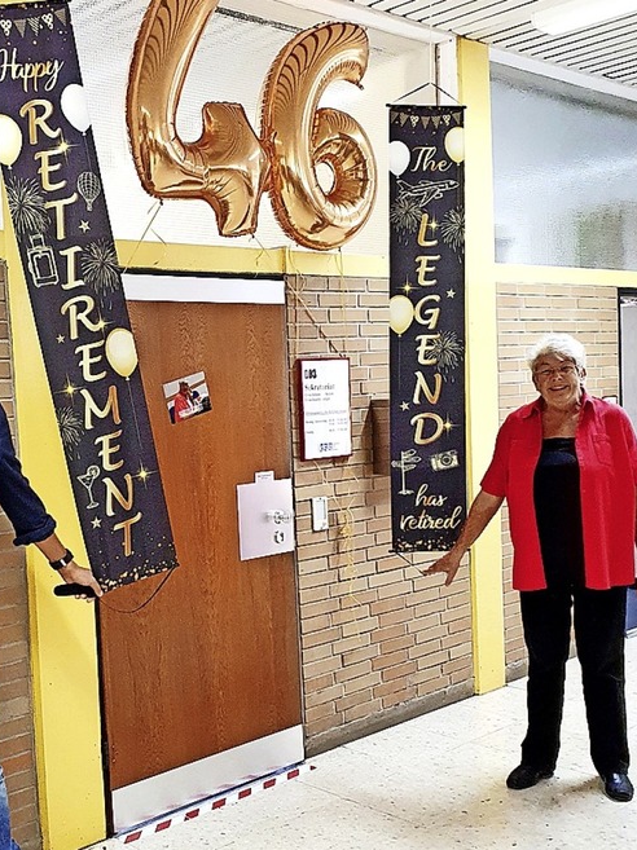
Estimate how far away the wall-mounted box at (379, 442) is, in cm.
482.4
